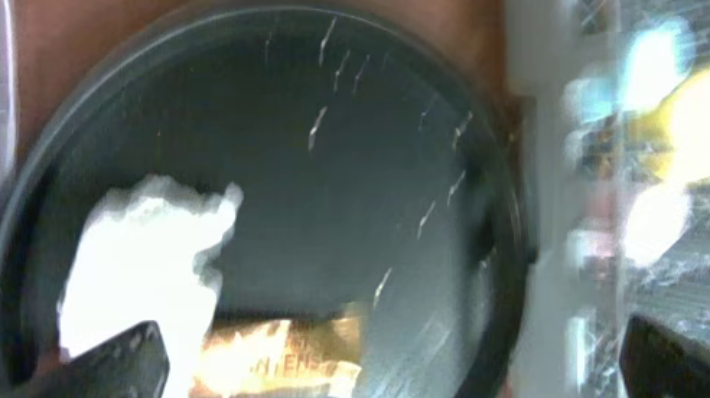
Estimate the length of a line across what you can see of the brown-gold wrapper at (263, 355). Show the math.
True span ~ 10.2 cm
Opposite edges: (199, 357), (360, 352)
Span in the image = sqrt((360 - 199)**2 + (357 - 352)**2) = 161 px
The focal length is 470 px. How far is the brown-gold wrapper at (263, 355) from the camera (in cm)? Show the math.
Depth = focal length * true span / span in the image = 470 * 10.2 / 161 = 29.8 cm
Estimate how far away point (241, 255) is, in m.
0.29
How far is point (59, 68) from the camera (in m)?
0.24
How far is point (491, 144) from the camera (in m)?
0.39
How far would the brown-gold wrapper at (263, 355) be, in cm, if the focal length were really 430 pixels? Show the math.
Depth = focal length * true span / span in the image = 430 * 10.2 / 161 = 27.2 cm
